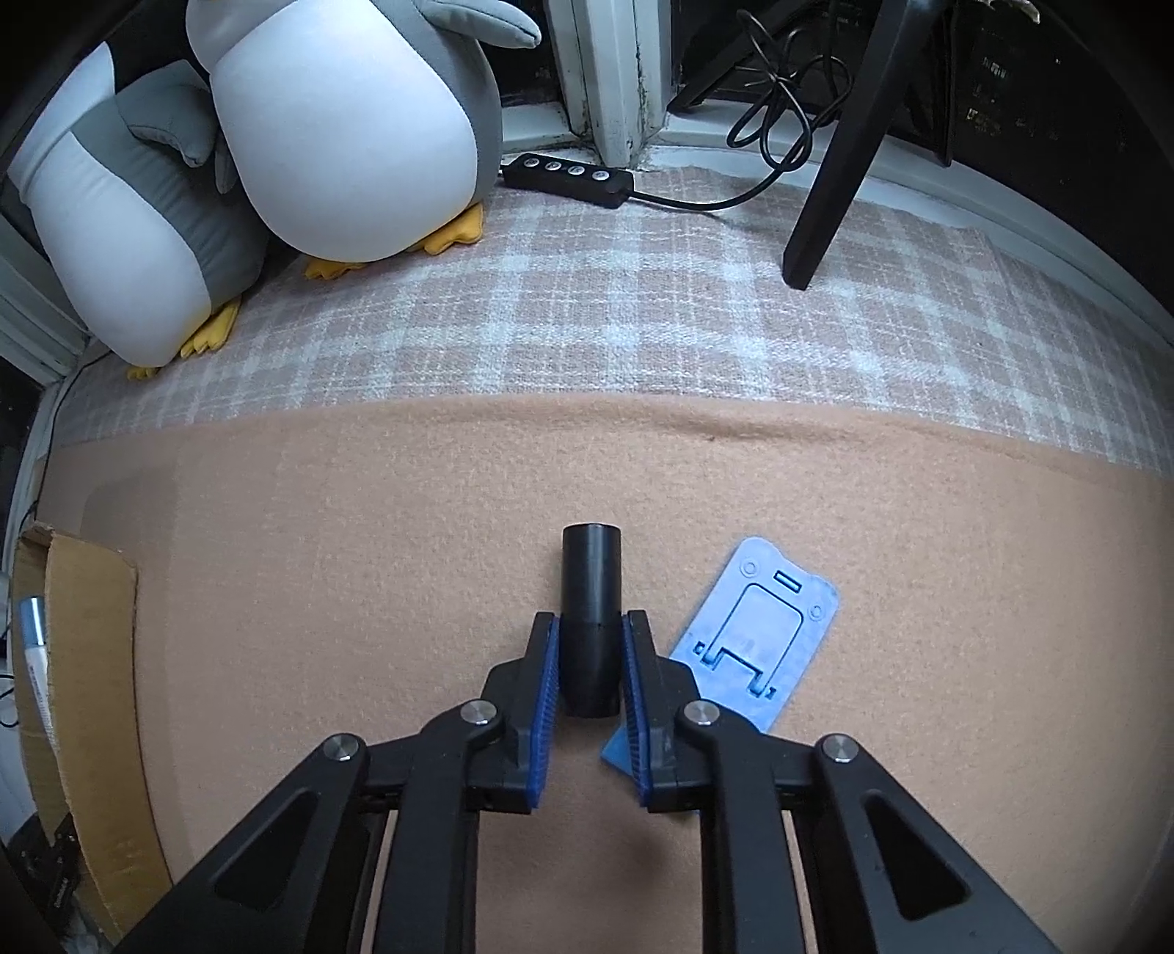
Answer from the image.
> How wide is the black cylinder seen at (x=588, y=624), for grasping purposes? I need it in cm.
1.6 cm.
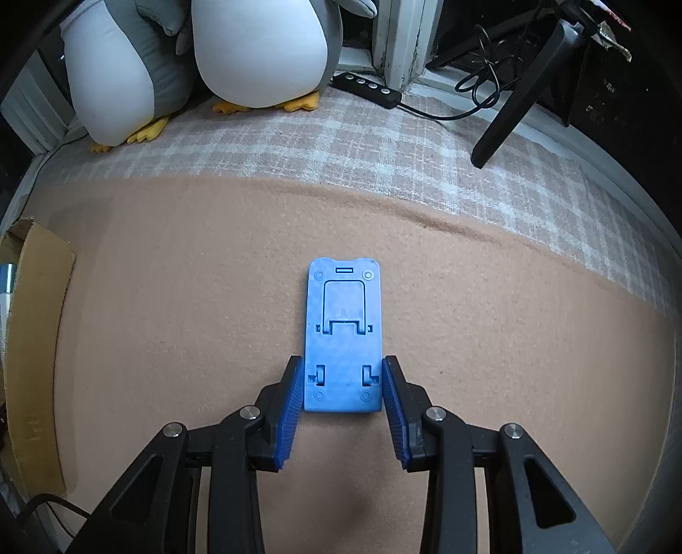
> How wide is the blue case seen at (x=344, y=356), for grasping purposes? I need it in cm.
3.6 cm.
